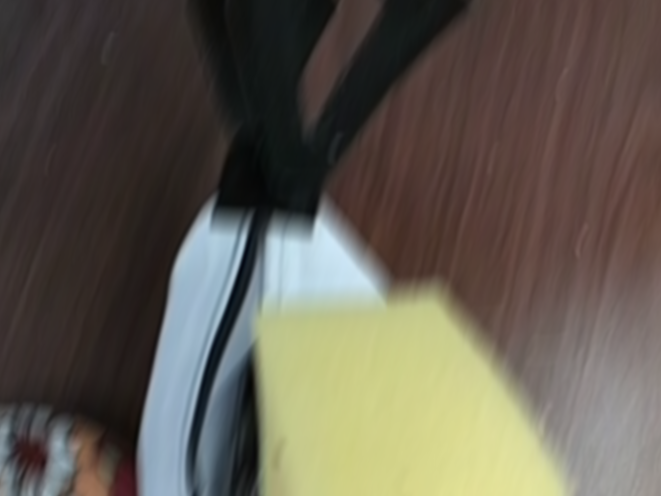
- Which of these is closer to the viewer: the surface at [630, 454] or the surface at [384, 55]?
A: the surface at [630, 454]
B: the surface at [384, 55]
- B
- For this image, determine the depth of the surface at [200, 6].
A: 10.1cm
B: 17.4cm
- B
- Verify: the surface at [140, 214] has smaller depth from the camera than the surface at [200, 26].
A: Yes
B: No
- B
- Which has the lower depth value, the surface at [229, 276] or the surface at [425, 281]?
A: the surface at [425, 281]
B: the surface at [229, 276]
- B
